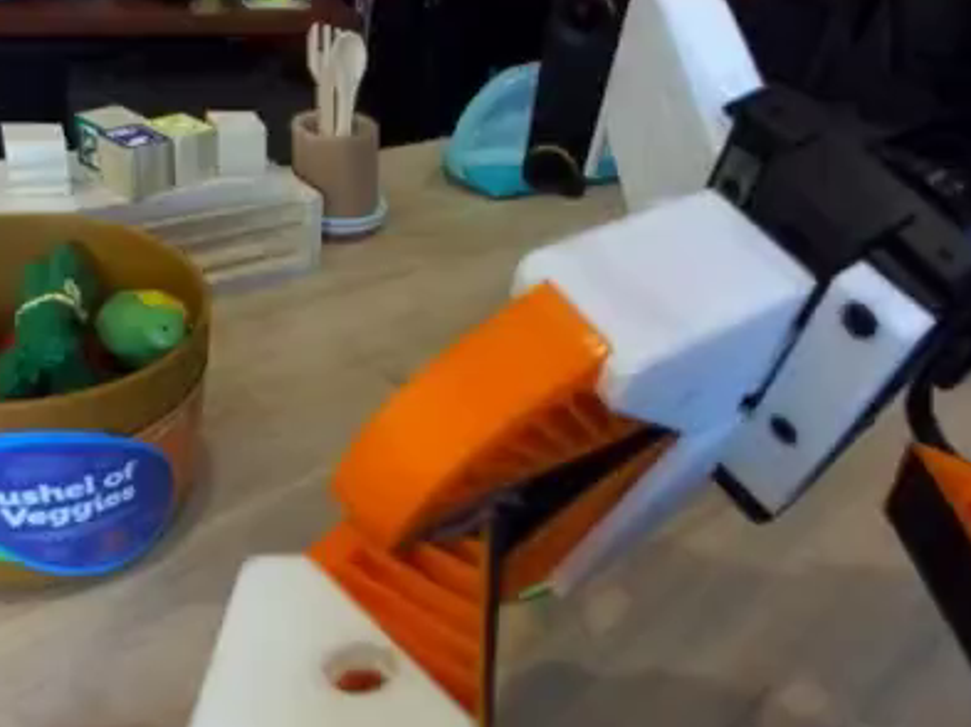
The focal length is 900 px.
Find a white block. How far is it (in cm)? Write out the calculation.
Position in the image: (240, 127)
Opposite edges: (238, 112), (238, 174)
Apparent size = 174 − 112 = 62 px
Real size ≈ 3.7 cm
Distance = focal length × real size ÷ apparent size = 900 × 3.7 ÷ 62 = 53.7 cm
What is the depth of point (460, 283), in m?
0.601
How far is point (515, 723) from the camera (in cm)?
33.5
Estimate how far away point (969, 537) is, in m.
0.153
